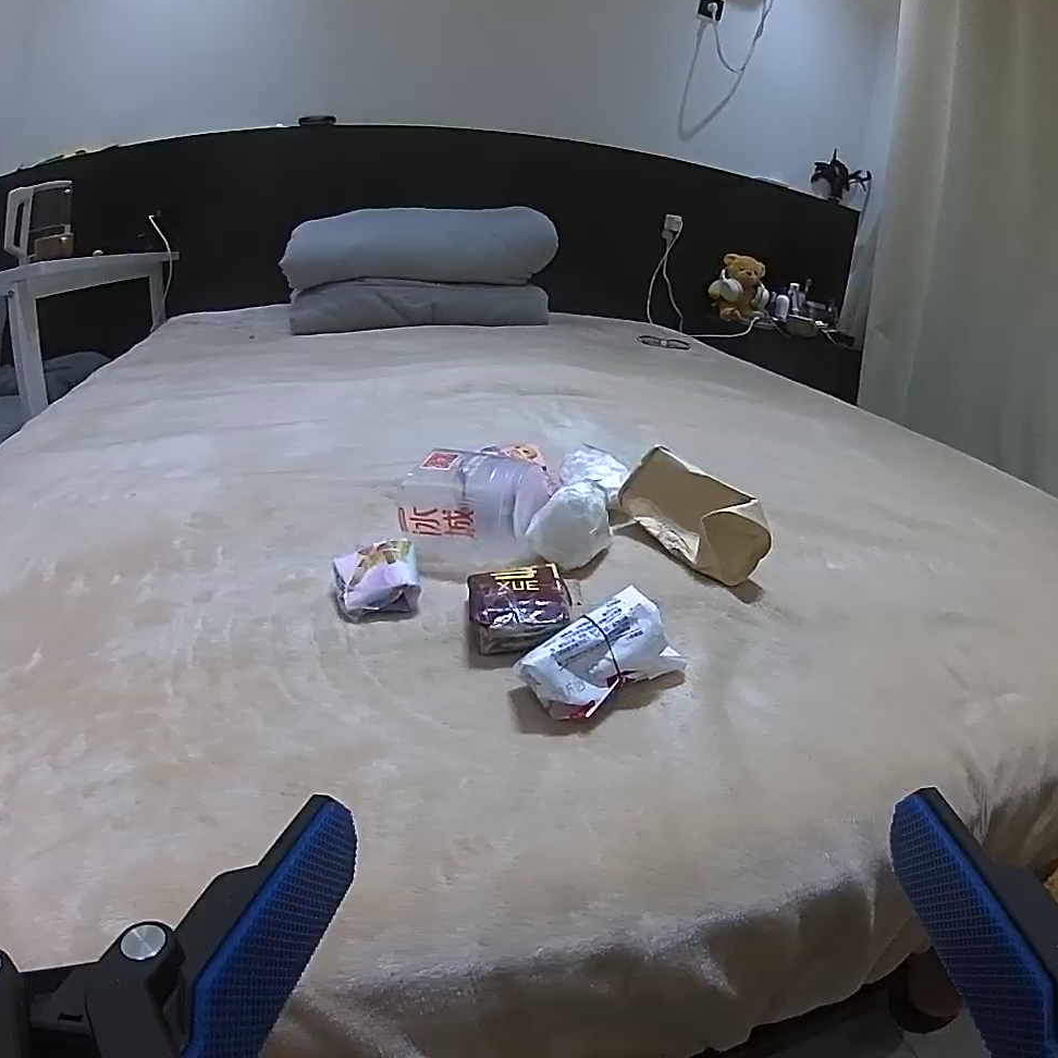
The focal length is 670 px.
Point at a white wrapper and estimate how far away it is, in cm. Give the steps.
Pixel: (598, 653)
Edge pixels: (538, 700), (663, 623)
Apparent span = sqrt((663 - 538)**2 + (700 - 623)**2) = 147 px
Physical span ~ 7.0 cm
Depth = focal length * physical span / apparent span = 670 * 7.0 / 147 = 31.9 cm
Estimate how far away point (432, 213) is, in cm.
141.1
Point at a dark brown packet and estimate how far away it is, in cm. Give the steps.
Pixel: (516, 602)
Edge pixels: (467, 619), (574, 601)
Apparent span = sqrt((574 - 467)**2 + (619 - 601)**2) = 109 px
Physical span ~ 5.6 cm
Depth = focal length * physical span / apparent span = 670 * 5.6 / 109 = 34.4 cm
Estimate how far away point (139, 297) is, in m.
1.417
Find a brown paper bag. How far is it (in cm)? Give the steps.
Pixel: (699, 529)
Edge pixels: (624, 479), (764, 556)
Apparent span = sqrt((764 - 624)**2 + (556 - 479)**2) = 160 px
Physical span ~ 10.2 cm
Depth = focal length * physical span / apparent span = 670 * 10.2 / 160 = 42.7 cm
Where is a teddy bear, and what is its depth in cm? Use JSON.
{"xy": [740, 286], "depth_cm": 207.0}
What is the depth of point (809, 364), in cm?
214.2
